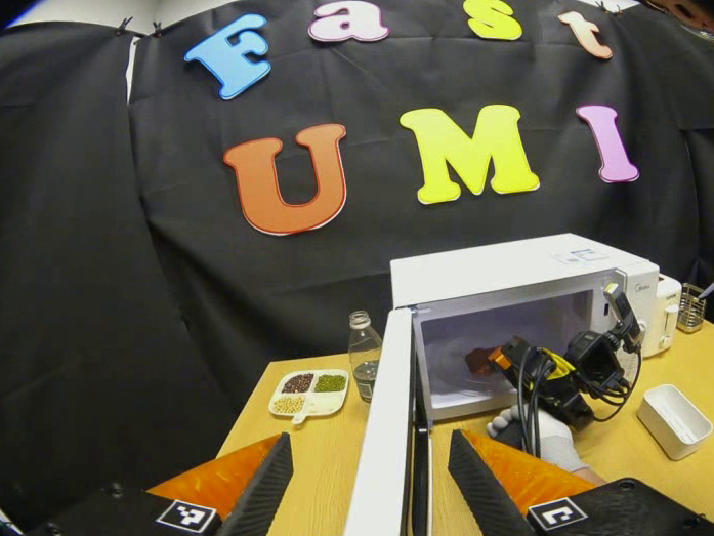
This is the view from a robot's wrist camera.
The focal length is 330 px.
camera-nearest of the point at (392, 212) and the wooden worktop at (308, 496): wooden worktop at (308, 496)
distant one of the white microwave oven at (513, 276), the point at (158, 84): point at (158, 84)
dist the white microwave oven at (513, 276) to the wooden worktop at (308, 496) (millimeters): 446
